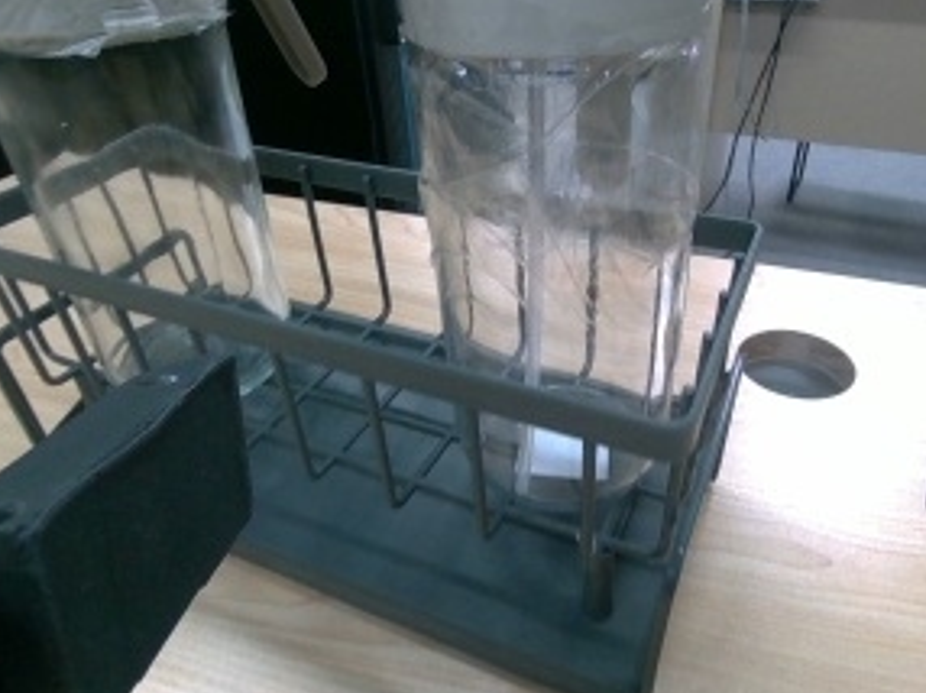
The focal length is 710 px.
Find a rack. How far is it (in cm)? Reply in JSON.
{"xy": [532, 584], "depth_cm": 19.5}
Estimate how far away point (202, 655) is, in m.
0.201
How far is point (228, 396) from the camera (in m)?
0.085
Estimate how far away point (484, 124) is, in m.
0.124
